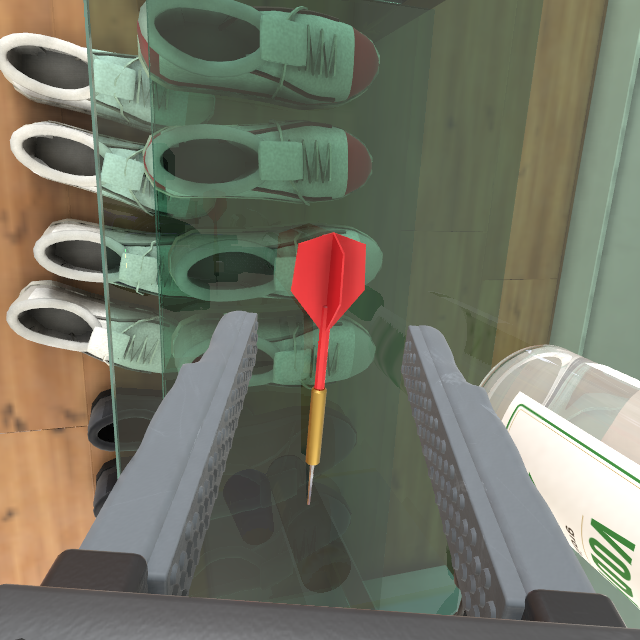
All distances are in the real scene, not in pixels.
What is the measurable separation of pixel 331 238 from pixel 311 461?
0.375ft

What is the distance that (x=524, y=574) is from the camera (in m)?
0.077

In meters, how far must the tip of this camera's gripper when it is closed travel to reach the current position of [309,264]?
0.060

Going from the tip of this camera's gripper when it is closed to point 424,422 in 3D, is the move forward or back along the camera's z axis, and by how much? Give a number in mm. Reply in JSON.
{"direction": "back", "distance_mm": 39}

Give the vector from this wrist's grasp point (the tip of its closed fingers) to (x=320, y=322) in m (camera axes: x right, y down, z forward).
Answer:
(-0.003, -0.006, 0.064)

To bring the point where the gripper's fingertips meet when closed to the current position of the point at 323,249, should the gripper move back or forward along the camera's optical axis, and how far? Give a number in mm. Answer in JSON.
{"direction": "forward", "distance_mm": 50}

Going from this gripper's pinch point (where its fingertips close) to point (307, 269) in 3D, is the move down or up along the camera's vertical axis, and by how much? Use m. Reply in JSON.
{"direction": "up", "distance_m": 0.029}

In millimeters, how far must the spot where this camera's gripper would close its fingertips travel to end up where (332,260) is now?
60

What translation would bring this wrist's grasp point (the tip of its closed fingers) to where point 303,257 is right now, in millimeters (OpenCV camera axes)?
(-11, -34, 49)

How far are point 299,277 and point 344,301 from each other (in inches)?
0.97

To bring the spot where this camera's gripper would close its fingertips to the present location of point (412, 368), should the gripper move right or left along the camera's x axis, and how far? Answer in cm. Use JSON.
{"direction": "right", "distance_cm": 2.4}

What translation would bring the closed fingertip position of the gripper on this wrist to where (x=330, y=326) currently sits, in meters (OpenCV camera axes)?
(0.001, -0.004, 0.066)

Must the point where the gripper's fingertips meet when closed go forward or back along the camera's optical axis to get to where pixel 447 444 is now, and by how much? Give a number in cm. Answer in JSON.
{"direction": "back", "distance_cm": 5.9}

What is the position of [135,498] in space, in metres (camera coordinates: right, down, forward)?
(-0.031, 0.030, 0.085)

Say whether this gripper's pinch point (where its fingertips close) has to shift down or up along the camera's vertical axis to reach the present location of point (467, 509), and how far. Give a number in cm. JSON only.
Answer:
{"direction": "down", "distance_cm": 2.7}

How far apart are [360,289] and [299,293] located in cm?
2.8

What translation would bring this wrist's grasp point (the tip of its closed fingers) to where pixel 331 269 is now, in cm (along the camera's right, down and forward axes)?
(0.1, -2.9, 5.2)

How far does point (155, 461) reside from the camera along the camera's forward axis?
0.308 ft

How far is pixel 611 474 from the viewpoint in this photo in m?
0.198

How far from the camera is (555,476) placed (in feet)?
0.724
